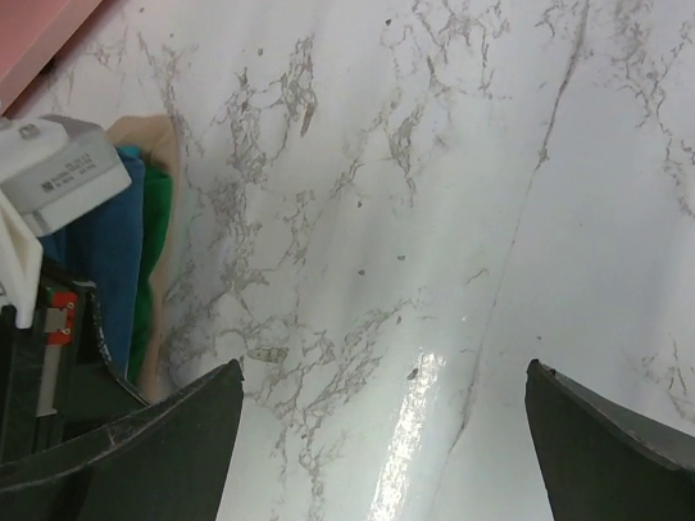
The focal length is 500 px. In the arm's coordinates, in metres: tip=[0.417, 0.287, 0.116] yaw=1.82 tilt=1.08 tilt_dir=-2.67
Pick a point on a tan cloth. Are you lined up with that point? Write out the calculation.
Tan cloth: pixel (153, 134)
Spot straight below the gripper: (460, 383)
Gap right in the picture: about -0.188 m
Gap up in the picture: about 0.157 m
Picture right, in the arm's axes = (cos(yaw), sin(yaw)) = (cos(1.82), sin(1.82)) = (-0.247, 0.969)
Picture up, in the arm's axes = (-sin(yaw), cos(yaw)) = (-0.969, -0.247)
Move = gap right * picture right + gap up * picture up = -0.188 * (-0.247, 0.969) + 0.157 * (-0.969, -0.247) = (-0.106, -0.221) m
Goal = tip + move = (0.417, 0.287) + (-0.106, -0.221) = (0.311, 0.066) m
Distance to move = sqrt((-0.106)^2 + (-0.221)^2) = 0.245 m
Lined up (within 0.02 m)? 0.245 >= 0.02, so no
